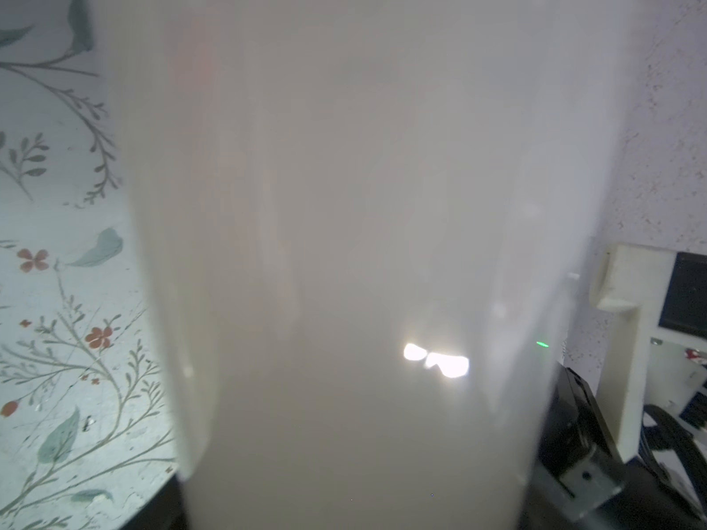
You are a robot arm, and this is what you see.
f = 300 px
Tell me how far into the scene pixel 635,220 sits, measured from the camera. Report lengths in centimeters. Answer: About 43.7 centimetres.
Estimate depth: pixel 72,444. Report lengths in centimeters. Answer: About 17.2 centimetres.
Would pixel 653,161 be farther from the viewpoint than pixel 166,327? Answer: Yes.
What is the depth value of pixel 81,153 (centimeters)? Answer: About 15.6 centimetres.
please estimate depth for pixel 650,67
Report lengths in centimeters. Answer: About 41.1 centimetres.
What's the z-distance of pixel 76,333 from the camera (centimeters)? Answer: About 16.6 centimetres.
